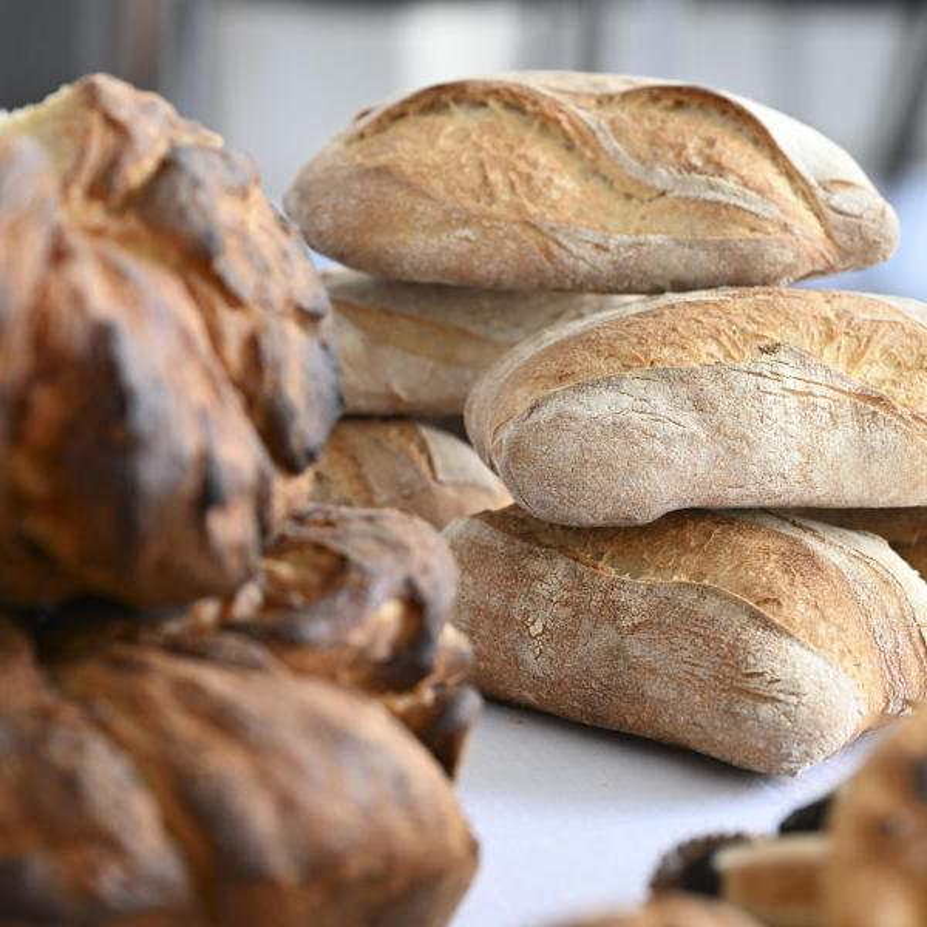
### From the image, estimate how long the rustic bread at (587, 189) really is. Reply in plain English.
About 260 millimetres.

